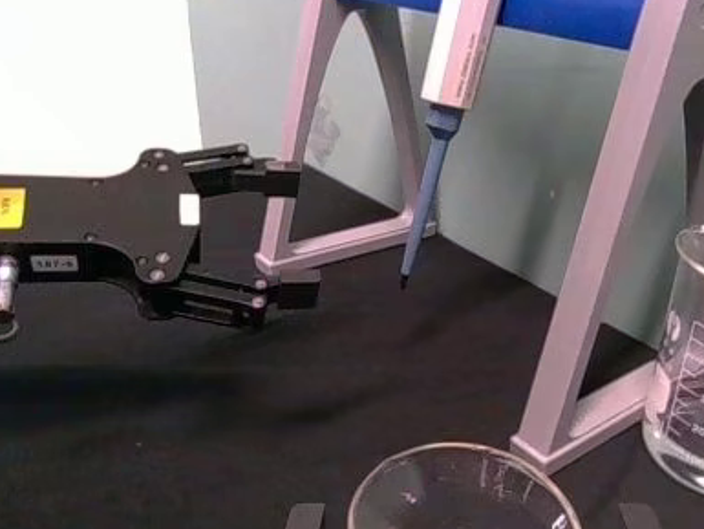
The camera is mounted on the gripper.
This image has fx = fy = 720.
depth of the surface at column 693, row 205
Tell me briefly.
The surface at column 693, row 205 sits about 0.373 metres away.
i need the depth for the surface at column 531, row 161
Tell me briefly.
About 0.535 metres.
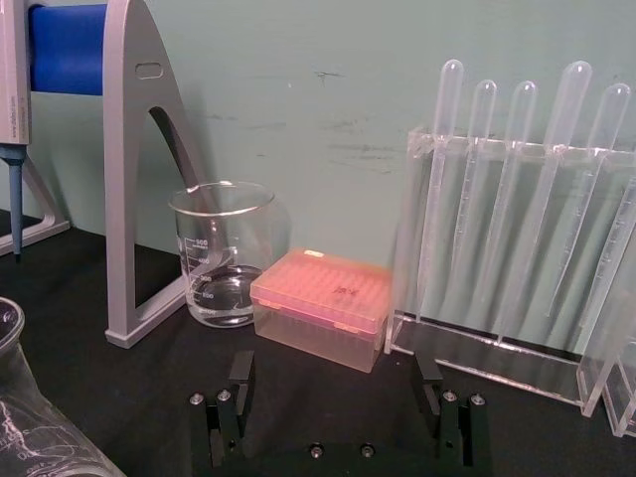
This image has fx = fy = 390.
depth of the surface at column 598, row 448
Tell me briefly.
The surface at column 598, row 448 sits about 0.257 metres away.
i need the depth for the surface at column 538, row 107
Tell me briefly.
About 0.280 metres.
